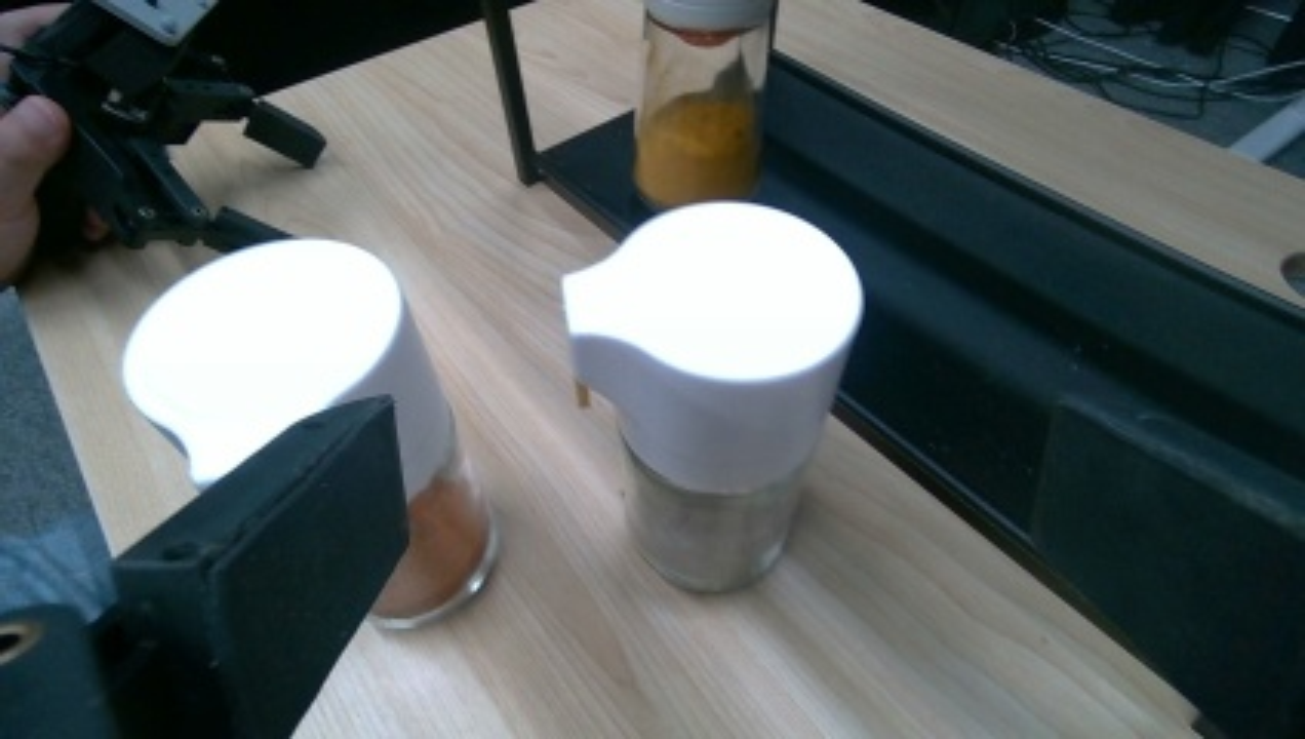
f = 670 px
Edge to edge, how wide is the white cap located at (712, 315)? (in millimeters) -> 65 millimeters
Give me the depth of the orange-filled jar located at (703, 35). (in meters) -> 0.270 meters
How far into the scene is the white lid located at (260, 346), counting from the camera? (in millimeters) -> 146 millimeters
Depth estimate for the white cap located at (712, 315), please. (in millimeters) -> 149 millimeters
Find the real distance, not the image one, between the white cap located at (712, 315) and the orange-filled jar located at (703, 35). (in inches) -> 6.8 inches
